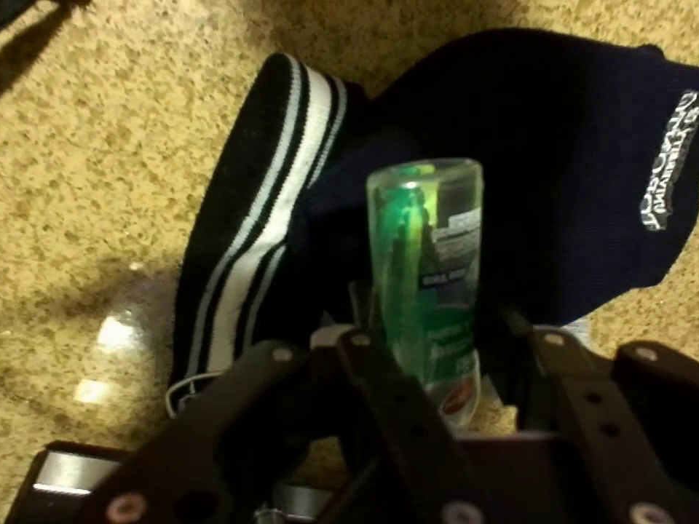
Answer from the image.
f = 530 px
Let me know the depth of the green bottle. I need it in mm. Answer in JSON.
Answer:
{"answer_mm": 149}
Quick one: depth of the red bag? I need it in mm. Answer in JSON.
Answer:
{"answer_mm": null}
